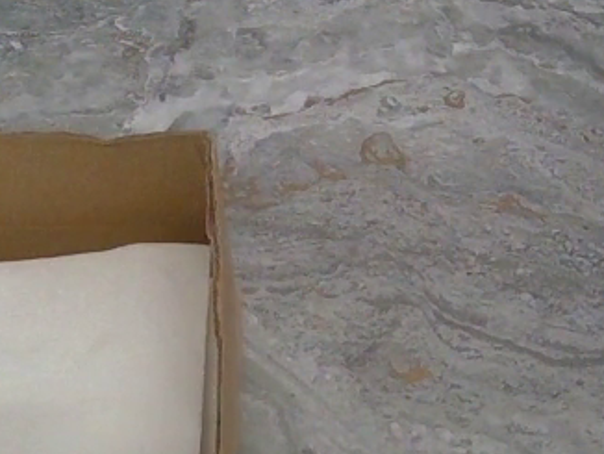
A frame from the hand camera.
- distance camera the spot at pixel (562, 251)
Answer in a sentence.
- As far as I can tell, the spot at pixel (562, 251) is 7.7 inches from the camera.
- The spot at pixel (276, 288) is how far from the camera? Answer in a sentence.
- The spot at pixel (276, 288) sits 7.5 inches from the camera.
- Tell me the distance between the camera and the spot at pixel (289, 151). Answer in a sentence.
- The scene depth at the spot at pixel (289, 151) is 8.8 inches.
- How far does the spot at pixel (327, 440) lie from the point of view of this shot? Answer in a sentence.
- The picture puts the spot at pixel (327, 440) at a depth of 6.4 inches.
